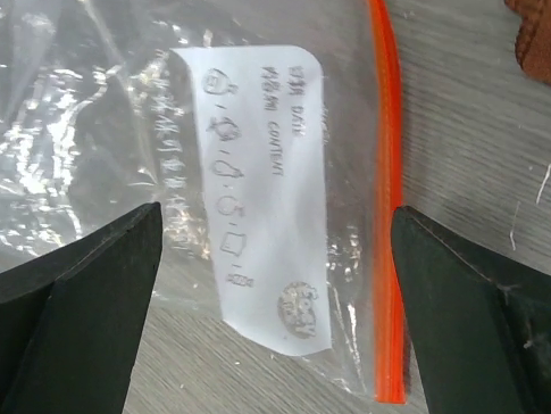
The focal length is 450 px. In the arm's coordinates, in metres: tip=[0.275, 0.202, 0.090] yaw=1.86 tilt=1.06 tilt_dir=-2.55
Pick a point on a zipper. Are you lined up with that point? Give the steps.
Zipper: pixel (390, 315)
Spot straight below the gripper: (345, 213)
Error right in the image ≈ 0.018 m
Error up in the image ≈ -0.047 m
Image right, in the arm's axes = (cos(yaw), sin(yaw)) = (cos(1.86), sin(1.86)) = (-0.285, 0.958)
Image up, in the arm's axes = (-sin(yaw), cos(yaw)) = (-0.958, -0.285)
Move = error right × image right + error up × image up = 0.018 × (-0.285, 0.958) + (-0.047) × (-0.958, -0.285) = (0.040, 0.031) m
New position = tip + move = (0.275, 0.202) + (0.040, 0.031) = (0.315, 0.233) m
Length of the move = √(0.040² + 0.031²) = 0.051 m
Lined up (within 0.02 m)? 0.051 ≥ 0.02, so no
